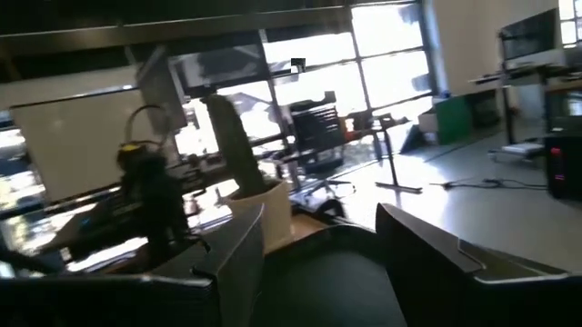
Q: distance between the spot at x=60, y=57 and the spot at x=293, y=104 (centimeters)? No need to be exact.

My estimate is 227 centimeters.

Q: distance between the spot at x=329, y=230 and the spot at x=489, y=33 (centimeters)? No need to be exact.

My estimate is 505 centimeters.

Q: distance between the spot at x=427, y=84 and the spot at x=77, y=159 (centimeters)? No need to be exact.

My estimate is 515 centimeters.

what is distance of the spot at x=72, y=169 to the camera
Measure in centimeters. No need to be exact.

I'd estimate 256 centimeters.

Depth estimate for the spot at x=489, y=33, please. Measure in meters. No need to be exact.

4.29 meters.

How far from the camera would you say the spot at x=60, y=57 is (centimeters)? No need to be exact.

About 278 centimeters from the camera.

